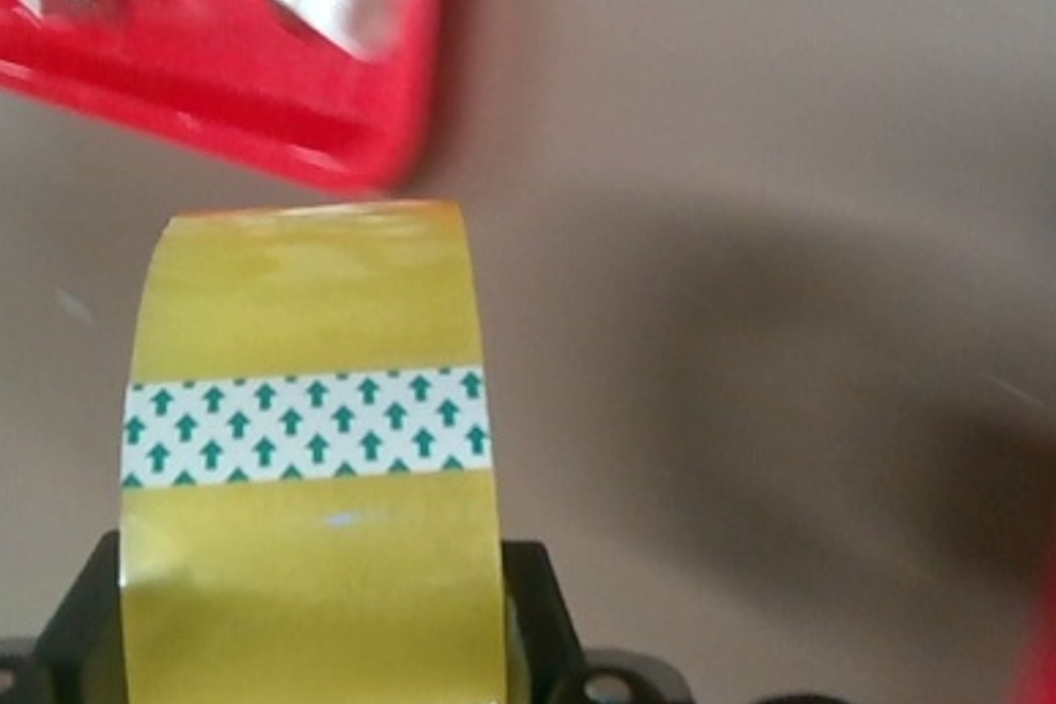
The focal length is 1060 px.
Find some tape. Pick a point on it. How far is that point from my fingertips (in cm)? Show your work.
Where the fingertips would meet: at (332, 593), depth ≈ 16.4 cm
Tape: at (315, 588), depth ≈ 13.6 cm
Ahead = object depth - fingertip depth = 13.6 - 16.4 = -2.8 cm
Right of the fingertips ≈ 0.0 cm
Down from the fingertips ≈ -1.1 cm
Straight-line distance = √(ahead² + right² + down²) = √((-2.8)² + 0.0² + (-1.1)²) = 3.0 cm
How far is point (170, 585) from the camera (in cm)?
13.7
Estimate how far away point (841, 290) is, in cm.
29.6
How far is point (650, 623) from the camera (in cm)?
35.0
